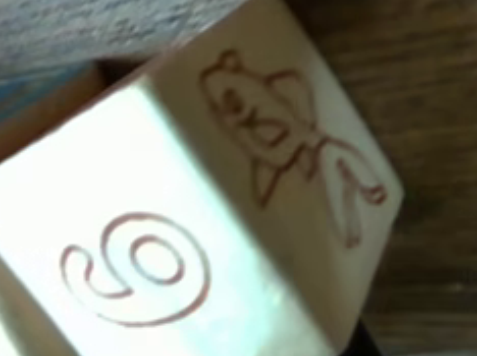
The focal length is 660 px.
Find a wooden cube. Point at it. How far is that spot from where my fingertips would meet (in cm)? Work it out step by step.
Where the fingertips would meet: at (318, 333), depth ~ 9.5 cm
Wooden cube: at (192, 239), depth ~ 5.8 cm
Forward = object depth - fingertip depth = 5.8 - 9.5 = -3.7 cm
Right of the fingertips ~ -1.1 cm
Down from the fingertips ~ -2.2 cm
Total distance = sqrt(forward**2 + right**2 + down**2) = sqrt((-3.7)**2 + (-1.1)**2 + (-2.2)**2) = 4.4 cm
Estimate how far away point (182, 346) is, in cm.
6.3
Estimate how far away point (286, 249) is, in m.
0.059
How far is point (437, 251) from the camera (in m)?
0.086
